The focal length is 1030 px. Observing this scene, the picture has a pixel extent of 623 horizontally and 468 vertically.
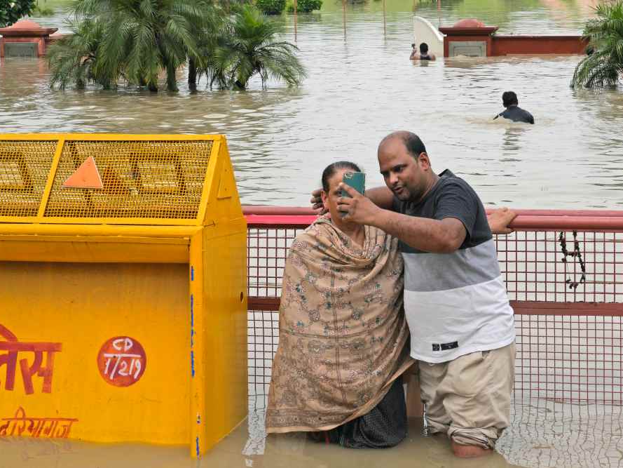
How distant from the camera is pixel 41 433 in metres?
4.81

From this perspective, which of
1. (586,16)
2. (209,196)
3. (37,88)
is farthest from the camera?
(586,16)

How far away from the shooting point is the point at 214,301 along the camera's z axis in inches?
177

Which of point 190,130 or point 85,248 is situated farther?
point 190,130

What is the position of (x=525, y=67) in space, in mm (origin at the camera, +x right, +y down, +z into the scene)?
(6558, -5120, 31462)

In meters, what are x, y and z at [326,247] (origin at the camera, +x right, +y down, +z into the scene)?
(0.06, 0.06, 4.53)

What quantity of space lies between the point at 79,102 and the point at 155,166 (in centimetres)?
2070

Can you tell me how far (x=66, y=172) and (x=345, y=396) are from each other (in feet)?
5.20

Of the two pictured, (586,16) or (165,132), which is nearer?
(165,132)

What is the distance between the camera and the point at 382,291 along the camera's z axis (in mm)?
4570

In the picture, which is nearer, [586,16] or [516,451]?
[516,451]

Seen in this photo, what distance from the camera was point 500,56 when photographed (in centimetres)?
3582

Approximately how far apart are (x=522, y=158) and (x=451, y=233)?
12.0 m

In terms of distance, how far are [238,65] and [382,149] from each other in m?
22.3

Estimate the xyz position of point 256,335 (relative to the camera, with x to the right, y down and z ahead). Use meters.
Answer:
(-0.30, 0.56, 5.74)

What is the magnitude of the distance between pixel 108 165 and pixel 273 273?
11.0 ft

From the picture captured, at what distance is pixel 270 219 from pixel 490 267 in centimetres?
114

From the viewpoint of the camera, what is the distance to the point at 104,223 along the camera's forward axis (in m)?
4.47

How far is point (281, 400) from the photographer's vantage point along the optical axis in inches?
185

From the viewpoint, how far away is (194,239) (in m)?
4.30

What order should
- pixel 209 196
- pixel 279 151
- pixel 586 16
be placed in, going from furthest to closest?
pixel 586 16 → pixel 279 151 → pixel 209 196

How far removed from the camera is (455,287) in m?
4.41

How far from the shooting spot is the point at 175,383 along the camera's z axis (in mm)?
4657
